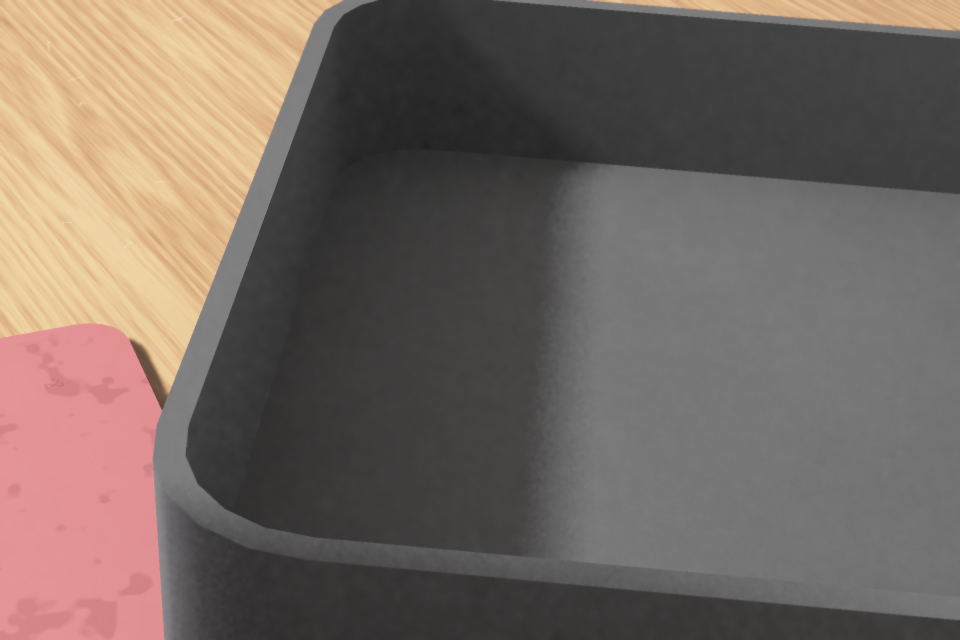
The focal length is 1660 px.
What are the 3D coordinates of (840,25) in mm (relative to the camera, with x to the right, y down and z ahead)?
(80, -66, 370)

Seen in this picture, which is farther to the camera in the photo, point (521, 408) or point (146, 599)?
point (521, 408)

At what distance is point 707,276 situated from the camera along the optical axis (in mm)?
352

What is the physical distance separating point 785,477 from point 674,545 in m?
0.029

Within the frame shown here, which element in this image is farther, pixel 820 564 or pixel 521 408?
pixel 521 408

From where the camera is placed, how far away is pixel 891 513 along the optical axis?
28.9 cm

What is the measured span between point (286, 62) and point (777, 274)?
15.5 centimetres

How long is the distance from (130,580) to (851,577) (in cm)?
11.8

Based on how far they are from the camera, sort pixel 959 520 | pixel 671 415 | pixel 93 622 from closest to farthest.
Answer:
pixel 93 622 < pixel 959 520 < pixel 671 415

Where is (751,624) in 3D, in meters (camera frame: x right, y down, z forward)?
(0.035, 0.039, 0.214)

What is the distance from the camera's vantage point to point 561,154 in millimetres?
391

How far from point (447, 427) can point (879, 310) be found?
10.0cm

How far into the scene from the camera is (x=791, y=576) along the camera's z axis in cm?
27.4

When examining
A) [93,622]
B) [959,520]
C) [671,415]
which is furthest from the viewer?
[671,415]

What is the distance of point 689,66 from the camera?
0.376 meters

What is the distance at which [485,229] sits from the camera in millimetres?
363

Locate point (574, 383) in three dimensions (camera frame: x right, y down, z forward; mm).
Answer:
(18, 12, 316)

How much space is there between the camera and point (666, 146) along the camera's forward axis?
387mm

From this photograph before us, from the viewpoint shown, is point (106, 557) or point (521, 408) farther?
point (521, 408)

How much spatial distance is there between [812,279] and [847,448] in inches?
2.31

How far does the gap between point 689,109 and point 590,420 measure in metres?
0.104

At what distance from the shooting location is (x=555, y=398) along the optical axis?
0.312m

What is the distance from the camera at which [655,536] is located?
0.281 metres
